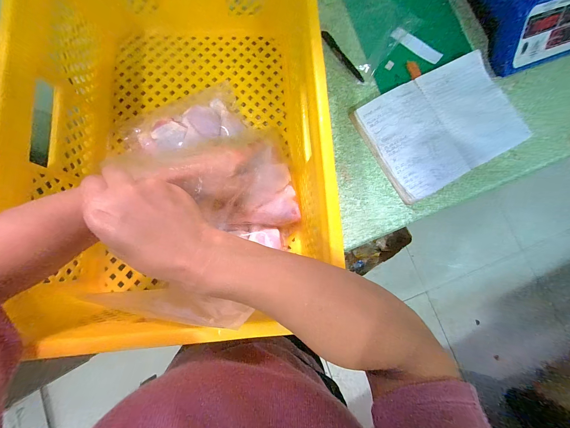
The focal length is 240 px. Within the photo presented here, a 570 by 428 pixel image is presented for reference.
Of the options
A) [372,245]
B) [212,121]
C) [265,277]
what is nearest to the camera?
[265,277]

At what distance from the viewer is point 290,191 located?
0.391 metres

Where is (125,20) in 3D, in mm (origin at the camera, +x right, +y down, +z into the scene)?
(-277, -335, 422)

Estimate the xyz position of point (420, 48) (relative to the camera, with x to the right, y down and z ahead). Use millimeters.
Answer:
(270, -329, 486)

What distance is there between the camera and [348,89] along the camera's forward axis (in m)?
0.469

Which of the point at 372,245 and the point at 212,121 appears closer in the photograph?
the point at 212,121

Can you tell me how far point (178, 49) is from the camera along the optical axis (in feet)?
1.458

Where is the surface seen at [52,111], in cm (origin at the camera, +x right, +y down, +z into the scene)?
(-30.0, -13.2, 31.5)

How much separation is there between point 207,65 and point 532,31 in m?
0.593

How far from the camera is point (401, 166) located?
438 mm

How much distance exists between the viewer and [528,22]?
1.422ft

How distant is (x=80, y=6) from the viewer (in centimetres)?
36.1

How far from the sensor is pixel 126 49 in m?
0.437

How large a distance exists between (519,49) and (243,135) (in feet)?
1.782

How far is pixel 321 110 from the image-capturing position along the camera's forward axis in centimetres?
28.1

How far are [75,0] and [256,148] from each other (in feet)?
1.112

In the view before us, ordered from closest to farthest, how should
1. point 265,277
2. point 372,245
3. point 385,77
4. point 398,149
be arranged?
point 265,277, point 398,149, point 385,77, point 372,245

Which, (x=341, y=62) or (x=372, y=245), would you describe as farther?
(x=372, y=245)

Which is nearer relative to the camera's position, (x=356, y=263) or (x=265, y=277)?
(x=265, y=277)

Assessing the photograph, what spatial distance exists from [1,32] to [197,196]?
276 millimetres

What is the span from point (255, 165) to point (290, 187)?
0.269 ft

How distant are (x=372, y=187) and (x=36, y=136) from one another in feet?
1.582

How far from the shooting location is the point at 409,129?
0.448 meters
